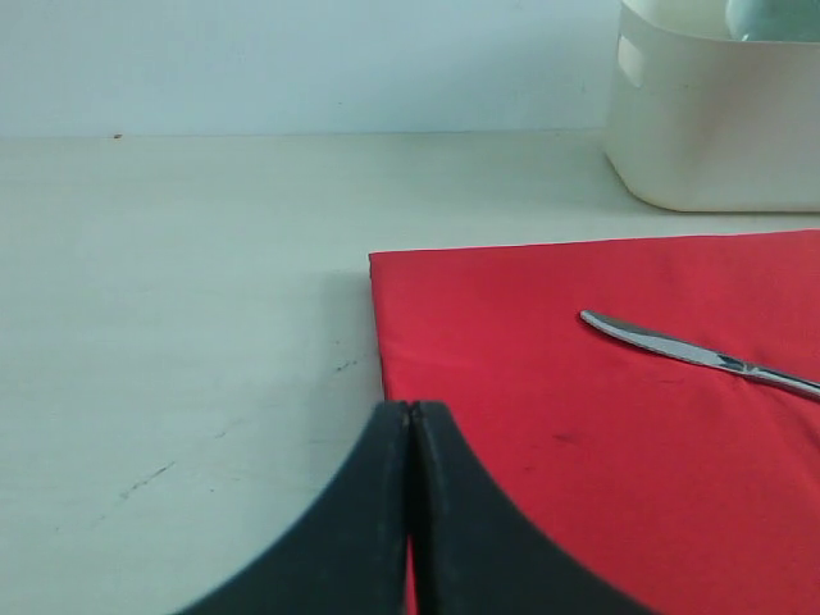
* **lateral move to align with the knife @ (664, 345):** 14.4 cm right.
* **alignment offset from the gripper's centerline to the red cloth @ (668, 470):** 12.1 cm right, then 11.9 cm down.
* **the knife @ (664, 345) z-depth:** 36.1 cm.
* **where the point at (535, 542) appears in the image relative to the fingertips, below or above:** Below.
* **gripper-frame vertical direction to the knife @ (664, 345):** Down.
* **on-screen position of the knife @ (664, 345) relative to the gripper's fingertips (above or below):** Above.
